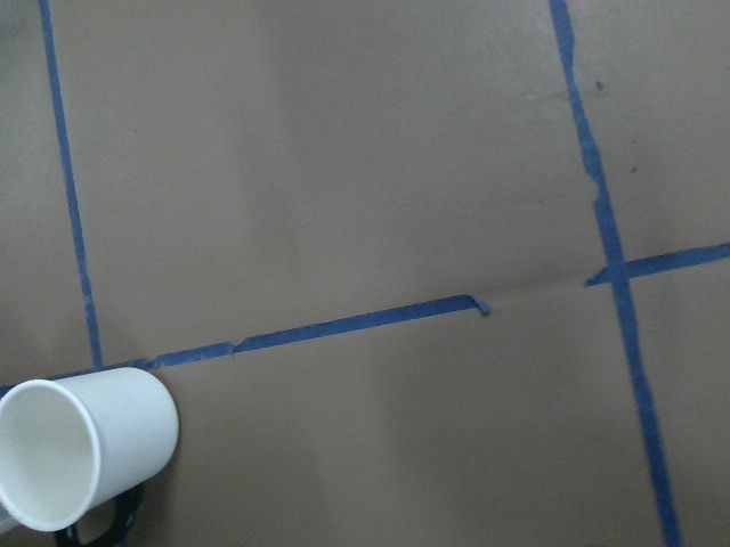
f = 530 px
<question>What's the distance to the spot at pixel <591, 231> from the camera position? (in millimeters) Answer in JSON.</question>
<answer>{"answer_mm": 319}</answer>
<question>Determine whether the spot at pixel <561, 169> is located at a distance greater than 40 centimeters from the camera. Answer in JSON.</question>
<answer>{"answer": false}</answer>
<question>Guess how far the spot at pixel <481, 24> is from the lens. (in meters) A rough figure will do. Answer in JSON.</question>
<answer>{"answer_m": 0.34}</answer>
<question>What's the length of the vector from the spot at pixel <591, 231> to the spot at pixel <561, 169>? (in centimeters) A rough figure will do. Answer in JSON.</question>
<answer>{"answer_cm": 4}</answer>
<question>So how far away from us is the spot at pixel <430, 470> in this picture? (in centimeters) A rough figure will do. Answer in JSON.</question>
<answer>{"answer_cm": 35}</answer>
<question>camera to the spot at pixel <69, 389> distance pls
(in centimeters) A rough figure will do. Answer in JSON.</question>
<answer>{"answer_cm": 33}</answer>
